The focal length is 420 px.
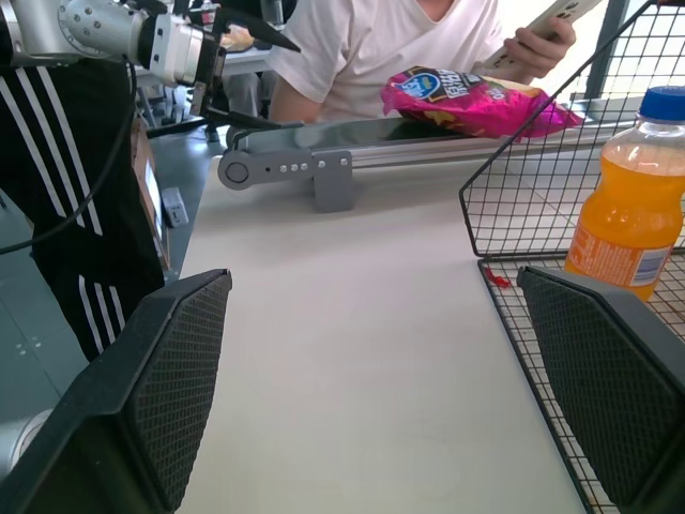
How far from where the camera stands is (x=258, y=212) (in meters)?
0.489

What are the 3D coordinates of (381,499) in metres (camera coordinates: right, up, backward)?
(0.023, -0.127, -0.218)

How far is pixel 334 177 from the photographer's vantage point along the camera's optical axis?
454mm

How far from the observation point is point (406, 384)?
277mm

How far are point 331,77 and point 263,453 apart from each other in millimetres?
675

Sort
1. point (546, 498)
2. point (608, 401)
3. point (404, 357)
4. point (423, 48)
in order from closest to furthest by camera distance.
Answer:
point (608, 401) < point (546, 498) < point (404, 357) < point (423, 48)

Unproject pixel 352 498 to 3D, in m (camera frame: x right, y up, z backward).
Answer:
(0.008, -0.127, -0.219)

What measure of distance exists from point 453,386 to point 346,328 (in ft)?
0.295

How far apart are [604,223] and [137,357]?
0.304m

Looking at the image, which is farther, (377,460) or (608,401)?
(377,460)

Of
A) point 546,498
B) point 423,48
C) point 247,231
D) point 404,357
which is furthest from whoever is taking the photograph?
point 423,48

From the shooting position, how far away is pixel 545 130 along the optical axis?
45.7cm

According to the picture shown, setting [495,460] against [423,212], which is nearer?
[495,460]

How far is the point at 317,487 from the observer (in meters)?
0.225

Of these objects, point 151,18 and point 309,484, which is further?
point 151,18

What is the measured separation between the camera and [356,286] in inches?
14.36

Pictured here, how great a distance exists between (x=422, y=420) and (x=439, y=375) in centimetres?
3.8

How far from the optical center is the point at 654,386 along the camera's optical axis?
5.9cm

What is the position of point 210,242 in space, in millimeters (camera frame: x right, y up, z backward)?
(-134, 14, -441)

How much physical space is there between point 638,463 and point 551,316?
0.030 metres

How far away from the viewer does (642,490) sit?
6.2 centimetres

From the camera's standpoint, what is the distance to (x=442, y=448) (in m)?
0.239

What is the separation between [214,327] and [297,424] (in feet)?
0.624
